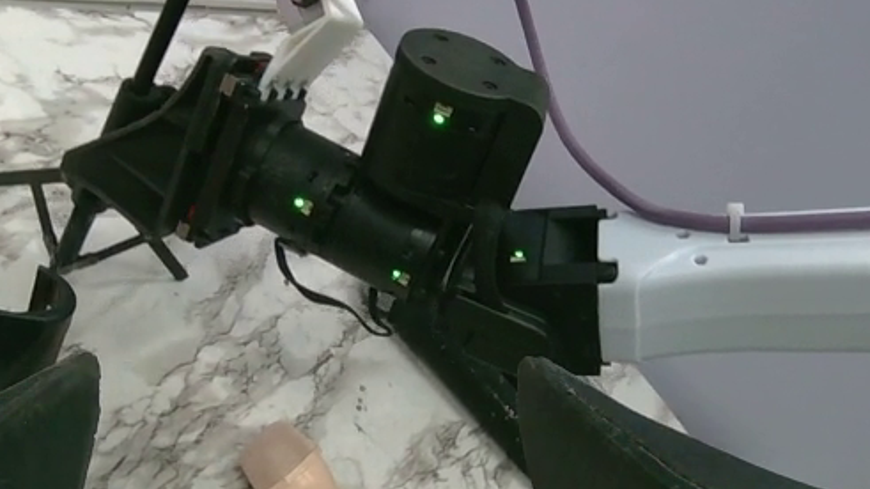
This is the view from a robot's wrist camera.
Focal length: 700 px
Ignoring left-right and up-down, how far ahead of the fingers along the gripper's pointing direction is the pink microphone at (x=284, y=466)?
10.4cm
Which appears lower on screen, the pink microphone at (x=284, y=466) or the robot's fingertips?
The pink microphone at (x=284, y=466)
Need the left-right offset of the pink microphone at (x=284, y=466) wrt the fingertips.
Left by 2.6cm
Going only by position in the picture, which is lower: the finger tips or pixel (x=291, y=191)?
The finger tips
